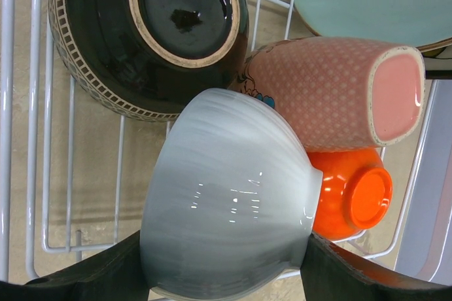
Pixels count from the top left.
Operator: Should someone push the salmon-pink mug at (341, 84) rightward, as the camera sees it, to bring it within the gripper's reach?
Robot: no
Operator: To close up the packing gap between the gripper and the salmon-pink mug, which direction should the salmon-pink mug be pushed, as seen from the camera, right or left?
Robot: left
